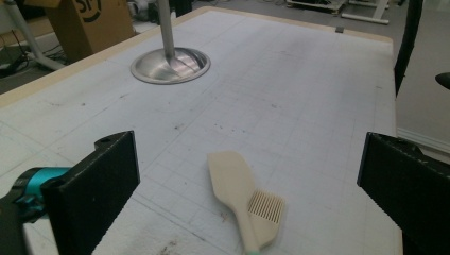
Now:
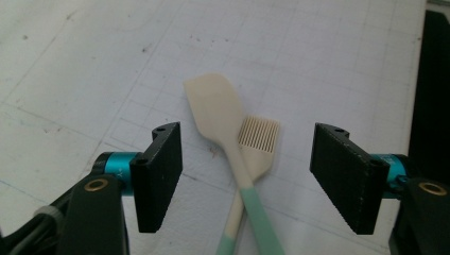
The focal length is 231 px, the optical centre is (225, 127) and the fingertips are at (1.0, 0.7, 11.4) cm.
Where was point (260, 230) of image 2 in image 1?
out of view
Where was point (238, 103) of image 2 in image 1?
[251, 176]
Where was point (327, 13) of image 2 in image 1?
[323, 124]
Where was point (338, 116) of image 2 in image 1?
[335, 203]
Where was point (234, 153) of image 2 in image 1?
[244, 218]
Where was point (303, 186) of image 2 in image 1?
out of view
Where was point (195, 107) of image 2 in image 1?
[214, 175]
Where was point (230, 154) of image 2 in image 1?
[241, 218]
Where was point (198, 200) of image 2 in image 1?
out of view
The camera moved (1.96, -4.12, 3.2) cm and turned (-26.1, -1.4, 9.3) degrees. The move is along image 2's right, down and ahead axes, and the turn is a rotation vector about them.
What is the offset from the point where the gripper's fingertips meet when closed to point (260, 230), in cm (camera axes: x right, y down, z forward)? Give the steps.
Same point in image 1: out of view, so can't triangulate
Depth ≈ 16.7 cm
Right of the camera = (x - centre x) × depth / focal length = (260 - 225) × 16.7 / 231 = 2.5 cm
Down from the camera = (y - centre y) × depth / focal length = (230 - 127) × 16.7 / 231 = 7.4 cm
From the fingertips = (right, down, depth) - fingertips = (2.5, 7.4, 16.7) - (1.0, 0.7, 11.4) = (1.5, 6.7, 5.3) cm
Is that point where the fingertips would close? no
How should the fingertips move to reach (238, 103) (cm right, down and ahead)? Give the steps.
Same point in image 1: (251, 176)
Lens distortion: small
With the camera's turn undone = (251, 176) rotated by (26.1, 1.4, -9.3) degrees = (256, 64)
Disparity in y = 64 - 103 = -39 px
Pixels from centre = 64 - 127 = -63 px
Depth = (focal length × move down - pixels from centre × move ahead) / disparity = (231 × (-4.12) - (-63) × 3.2) / (-39) = (-951.72 - (-201.6)) / (-39) = -750.12 / (-39) = 19.2 cm
Right of the camera = (x - centre x) × depth / focal length = (238 - 225) × 19.2 / 231 = 1.1 cm
Down from the camera = (y - centre y) × depth / focal length = (103 - 127) × 19.2 / 231 = -2.0 cm
From the fingertips = (right, down, depth) - fingertips = (1.1, -2.0, 19.2) - (1.0, 0.7, 11.4) = (0.1, -2.7, 7.8) cm
Is that point where the fingertips would close? no
